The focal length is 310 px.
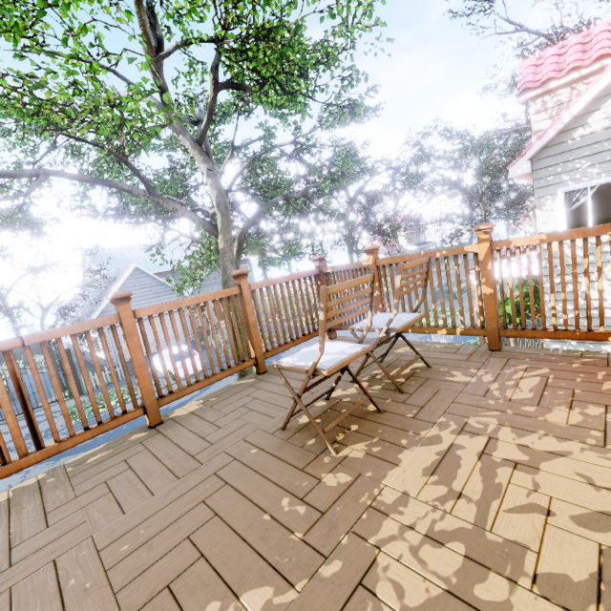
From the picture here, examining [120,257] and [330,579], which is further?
[120,257]

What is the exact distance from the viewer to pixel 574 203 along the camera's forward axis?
8.30m

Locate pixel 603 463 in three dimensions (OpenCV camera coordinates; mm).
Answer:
(1287, 681, 1317)

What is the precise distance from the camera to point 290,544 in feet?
3.98

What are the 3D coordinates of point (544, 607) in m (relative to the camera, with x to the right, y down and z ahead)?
(0.68, 0.86, 0.87)

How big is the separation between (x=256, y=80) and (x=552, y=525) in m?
10.2

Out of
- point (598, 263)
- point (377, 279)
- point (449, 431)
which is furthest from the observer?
point (377, 279)

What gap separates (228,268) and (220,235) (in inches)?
37.7

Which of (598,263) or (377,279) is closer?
(598,263)

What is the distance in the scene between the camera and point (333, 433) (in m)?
1.91

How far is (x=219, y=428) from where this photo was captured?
225 cm

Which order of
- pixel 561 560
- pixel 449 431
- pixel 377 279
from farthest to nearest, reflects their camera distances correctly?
pixel 377 279 → pixel 449 431 → pixel 561 560

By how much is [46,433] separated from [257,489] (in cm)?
1601

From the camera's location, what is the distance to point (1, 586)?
127 cm

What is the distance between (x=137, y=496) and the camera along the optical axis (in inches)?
65.5

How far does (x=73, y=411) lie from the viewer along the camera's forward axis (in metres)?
14.5

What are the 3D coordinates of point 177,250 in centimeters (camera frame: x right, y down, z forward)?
(-1387, -593, 3300)

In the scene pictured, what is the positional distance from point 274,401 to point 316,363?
3.38ft

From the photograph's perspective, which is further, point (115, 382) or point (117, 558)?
point (115, 382)

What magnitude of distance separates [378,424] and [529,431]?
787mm

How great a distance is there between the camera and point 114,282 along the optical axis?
20.9 meters

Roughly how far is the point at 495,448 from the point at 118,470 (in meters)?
2.21

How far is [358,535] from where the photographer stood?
1200mm
